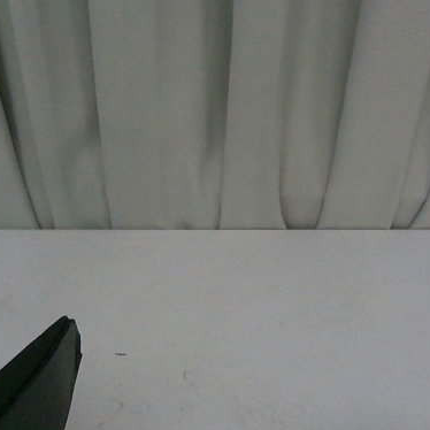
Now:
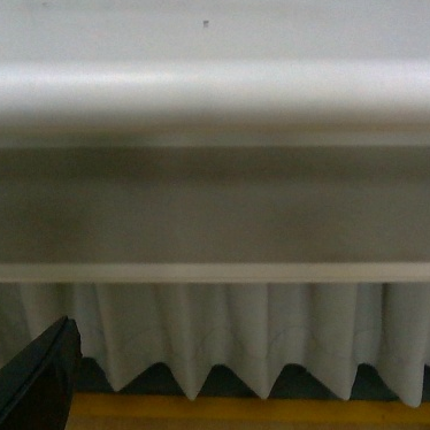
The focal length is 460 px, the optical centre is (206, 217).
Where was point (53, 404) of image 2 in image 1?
on the gripper
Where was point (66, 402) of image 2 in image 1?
on the gripper
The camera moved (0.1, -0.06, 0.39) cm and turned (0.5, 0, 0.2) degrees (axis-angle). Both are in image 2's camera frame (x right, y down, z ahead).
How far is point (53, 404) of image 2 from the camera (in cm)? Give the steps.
Same point in image 1: it moves with the camera, so can't triangulate
Estimated depth ~ 8.6 cm
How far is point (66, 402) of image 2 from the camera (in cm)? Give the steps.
Same point in image 1: it moves with the camera, so can't triangulate
Estimated depth ~ 9.2 cm
